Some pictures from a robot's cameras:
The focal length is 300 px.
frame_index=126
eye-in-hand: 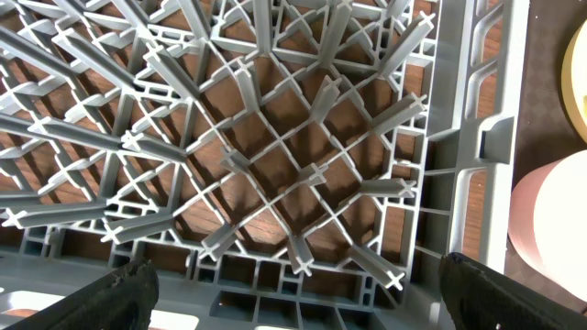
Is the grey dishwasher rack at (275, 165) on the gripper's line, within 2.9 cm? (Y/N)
N
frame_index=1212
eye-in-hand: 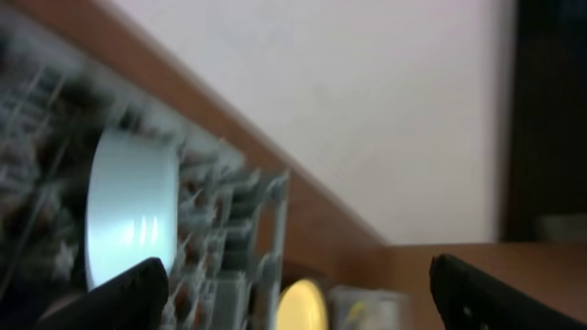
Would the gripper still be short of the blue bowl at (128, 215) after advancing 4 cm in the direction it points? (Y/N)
Y
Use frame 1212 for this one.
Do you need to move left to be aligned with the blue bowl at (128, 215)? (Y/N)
Y
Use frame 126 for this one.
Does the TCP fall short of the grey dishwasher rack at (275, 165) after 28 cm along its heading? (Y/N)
N
